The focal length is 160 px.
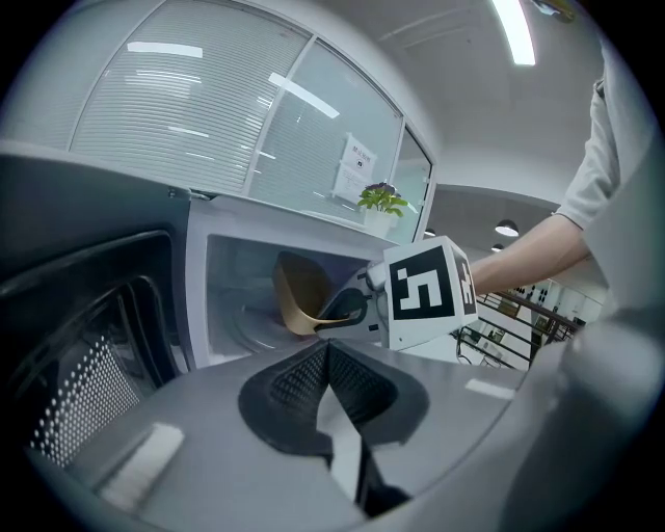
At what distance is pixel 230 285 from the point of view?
0.352 meters

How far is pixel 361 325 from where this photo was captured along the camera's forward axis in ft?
0.582

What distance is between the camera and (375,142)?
1.100 metres

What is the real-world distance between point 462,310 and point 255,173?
935 millimetres

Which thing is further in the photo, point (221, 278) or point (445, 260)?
point (221, 278)

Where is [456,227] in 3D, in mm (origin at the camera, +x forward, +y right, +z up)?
(2625, 2552, 742)

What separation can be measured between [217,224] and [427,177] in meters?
2.561

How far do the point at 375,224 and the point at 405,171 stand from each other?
1648mm

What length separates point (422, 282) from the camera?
0.370 ft

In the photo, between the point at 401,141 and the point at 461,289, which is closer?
the point at 461,289

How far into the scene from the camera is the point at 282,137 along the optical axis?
71.9cm

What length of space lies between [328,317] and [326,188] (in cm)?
96.2

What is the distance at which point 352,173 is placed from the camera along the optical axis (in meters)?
1.063

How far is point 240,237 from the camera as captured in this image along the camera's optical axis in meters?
0.115

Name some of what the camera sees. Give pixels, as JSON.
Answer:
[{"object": "door", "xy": [88, 333]}]

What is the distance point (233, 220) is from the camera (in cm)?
10.7

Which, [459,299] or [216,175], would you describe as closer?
[459,299]

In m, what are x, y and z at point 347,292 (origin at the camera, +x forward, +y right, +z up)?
(0.203, 0.023, -0.038)
